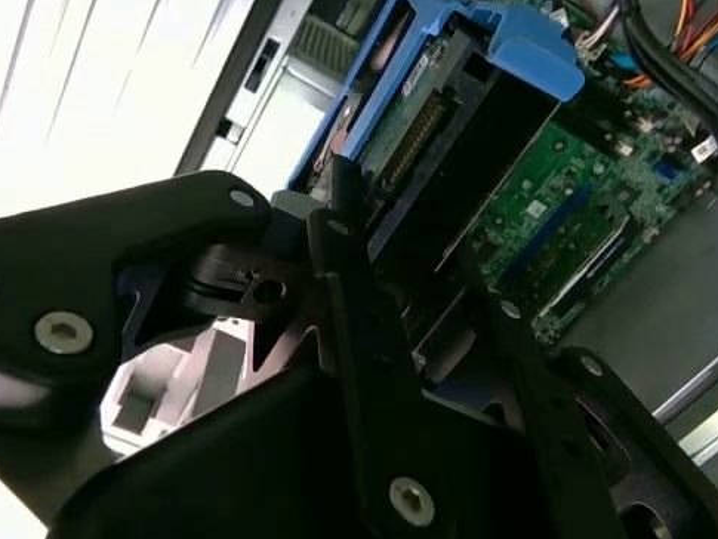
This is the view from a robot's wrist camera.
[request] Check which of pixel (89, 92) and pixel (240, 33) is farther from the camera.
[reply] pixel (89, 92)
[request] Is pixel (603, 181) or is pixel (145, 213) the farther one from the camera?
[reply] pixel (603, 181)
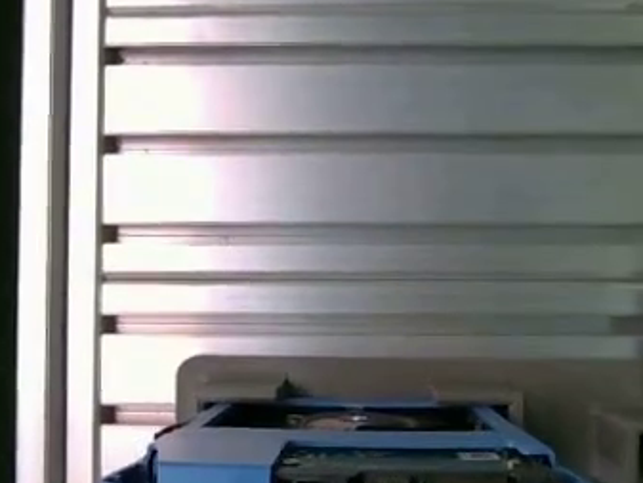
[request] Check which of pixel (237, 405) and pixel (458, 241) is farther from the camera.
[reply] pixel (458, 241)
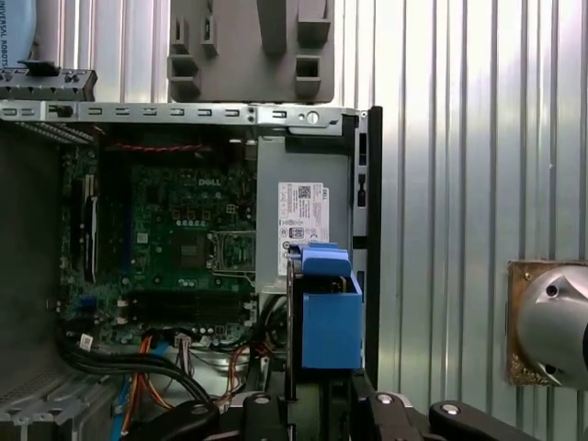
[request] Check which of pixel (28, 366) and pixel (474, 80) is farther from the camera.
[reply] pixel (474, 80)
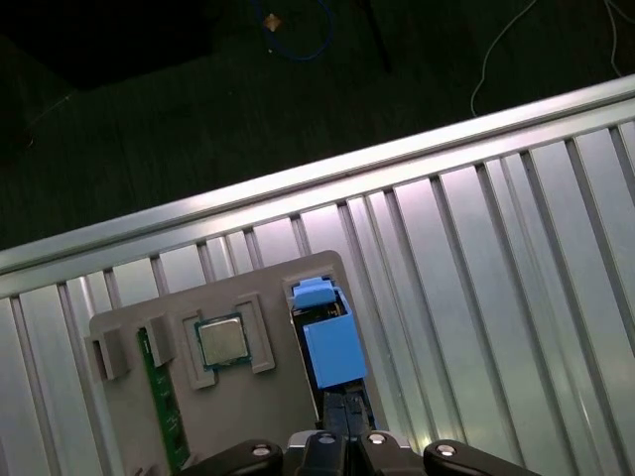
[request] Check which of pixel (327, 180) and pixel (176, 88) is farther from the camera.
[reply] pixel (176, 88)
